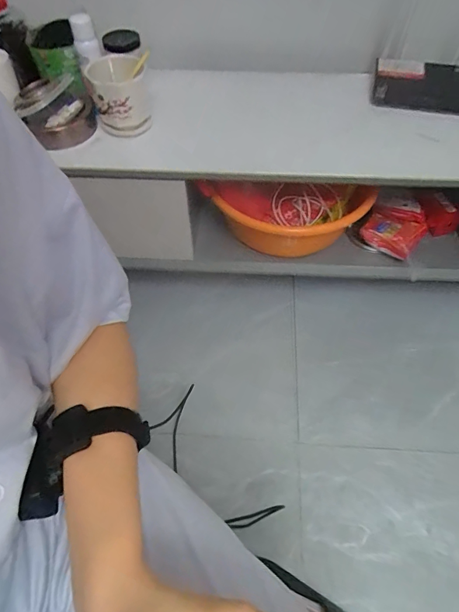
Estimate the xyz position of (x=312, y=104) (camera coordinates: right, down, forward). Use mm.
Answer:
(181, -441, 868)

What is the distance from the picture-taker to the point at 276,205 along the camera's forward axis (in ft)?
2.681

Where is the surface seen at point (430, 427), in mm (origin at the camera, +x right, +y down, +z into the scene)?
(438, 264, 864)

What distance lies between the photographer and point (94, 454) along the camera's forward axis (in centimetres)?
27.7

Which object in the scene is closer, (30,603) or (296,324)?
(30,603)

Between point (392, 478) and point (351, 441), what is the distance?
0.332 ft

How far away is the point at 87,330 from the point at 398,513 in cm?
71.8

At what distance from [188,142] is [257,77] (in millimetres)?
331

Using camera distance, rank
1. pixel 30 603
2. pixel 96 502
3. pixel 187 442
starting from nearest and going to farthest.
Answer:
pixel 96 502
pixel 30 603
pixel 187 442

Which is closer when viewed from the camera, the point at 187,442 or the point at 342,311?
the point at 187,442

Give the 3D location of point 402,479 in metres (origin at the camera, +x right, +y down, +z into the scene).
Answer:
(0.345, 0.346, 0.791)

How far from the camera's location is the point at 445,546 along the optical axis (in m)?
0.728

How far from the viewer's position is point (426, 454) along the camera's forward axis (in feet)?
2.700

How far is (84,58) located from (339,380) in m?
0.842

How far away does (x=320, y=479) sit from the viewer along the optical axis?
0.809 m

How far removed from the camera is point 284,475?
0.800m

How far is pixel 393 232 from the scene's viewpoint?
87.4cm

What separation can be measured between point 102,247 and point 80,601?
233mm

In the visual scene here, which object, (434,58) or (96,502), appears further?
(434,58)

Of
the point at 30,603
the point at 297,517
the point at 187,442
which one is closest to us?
the point at 30,603

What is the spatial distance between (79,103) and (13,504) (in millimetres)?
727

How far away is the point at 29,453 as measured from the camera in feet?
0.994

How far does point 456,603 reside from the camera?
2.264 ft
